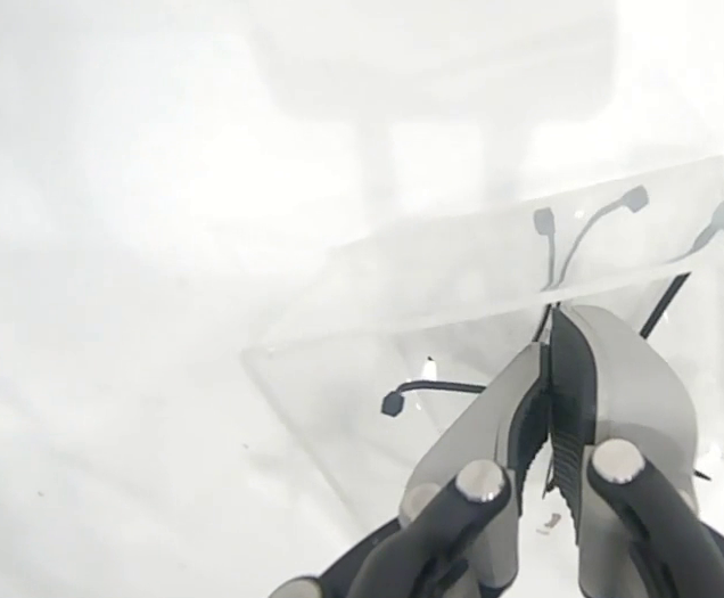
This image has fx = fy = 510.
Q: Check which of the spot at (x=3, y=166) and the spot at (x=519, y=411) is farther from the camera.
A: The spot at (x=3, y=166)
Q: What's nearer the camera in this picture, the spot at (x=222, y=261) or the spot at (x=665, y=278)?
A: The spot at (x=665, y=278)
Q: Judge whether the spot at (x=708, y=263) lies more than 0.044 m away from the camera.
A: Yes
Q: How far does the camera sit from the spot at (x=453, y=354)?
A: 0.131 m
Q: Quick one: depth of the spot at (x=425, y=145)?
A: 0.109 m
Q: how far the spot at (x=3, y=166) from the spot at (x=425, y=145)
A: 0.090 m
